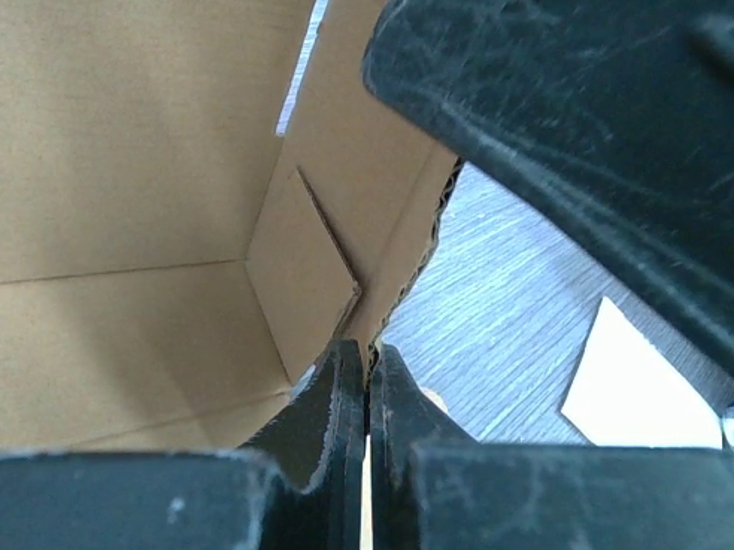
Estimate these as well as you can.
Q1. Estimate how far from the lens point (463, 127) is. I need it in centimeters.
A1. 6.8

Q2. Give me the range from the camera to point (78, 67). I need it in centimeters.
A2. 13.5

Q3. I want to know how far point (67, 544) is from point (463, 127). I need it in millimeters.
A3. 56

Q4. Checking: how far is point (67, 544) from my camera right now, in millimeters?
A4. 31

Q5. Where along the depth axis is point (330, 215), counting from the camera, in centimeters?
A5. 16.3

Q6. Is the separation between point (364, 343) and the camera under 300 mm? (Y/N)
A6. Y

